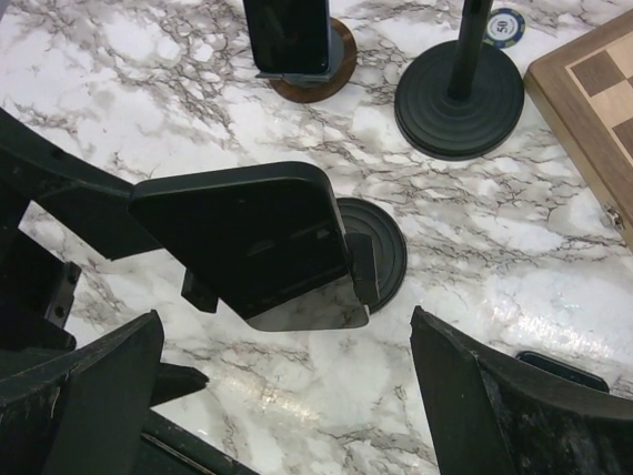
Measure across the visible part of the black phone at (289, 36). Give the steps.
Physical span ~ 7.0 cm
Edges: (250, 36), (330, 36)
Span in pixels = 330 - 250 = 80 px
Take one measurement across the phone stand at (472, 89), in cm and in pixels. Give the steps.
Physical span ~ 10.5 cm
Edges: (427, 51), (514, 125)
Span in pixels = sqrt((514 - 427)**2 + (125 - 51)**2) = 114 px
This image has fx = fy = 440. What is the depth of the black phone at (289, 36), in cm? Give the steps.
Distance = focal length * physical span / span in pixels = 440 * 7.0 / 80 = 38.5 cm
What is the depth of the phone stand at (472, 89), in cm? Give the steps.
Distance = focal length * physical span / span in pixels = 440 * 10.5 / 114 = 40.5 cm
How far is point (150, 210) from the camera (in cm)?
14.9
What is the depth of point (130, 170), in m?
0.47
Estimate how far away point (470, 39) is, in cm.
30.5
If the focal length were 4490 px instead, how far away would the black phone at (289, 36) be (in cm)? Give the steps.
Distance = focal length * physical span / span in pixels = 4490 * 7.0 / 80 = 392.9 cm
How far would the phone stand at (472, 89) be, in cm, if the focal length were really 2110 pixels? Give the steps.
Distance = focal length * physical span / span in pixels = 2110 * 10.5 / 114 = 194.3 cm
